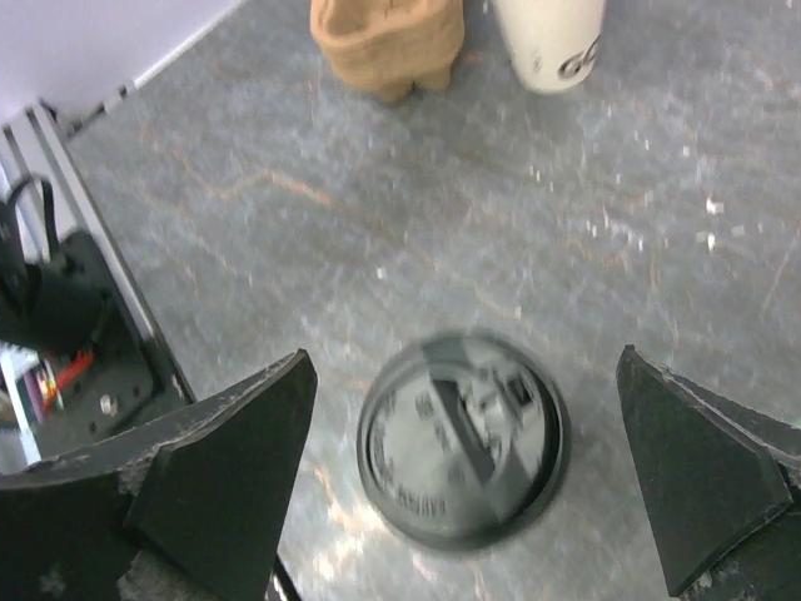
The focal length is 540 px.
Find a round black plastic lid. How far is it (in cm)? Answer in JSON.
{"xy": [463, 420], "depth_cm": 21.5}
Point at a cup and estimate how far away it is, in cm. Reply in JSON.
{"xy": [552, 28], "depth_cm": 35.6}
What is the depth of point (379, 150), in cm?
43.4
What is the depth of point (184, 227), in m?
0.458
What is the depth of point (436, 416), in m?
0.219
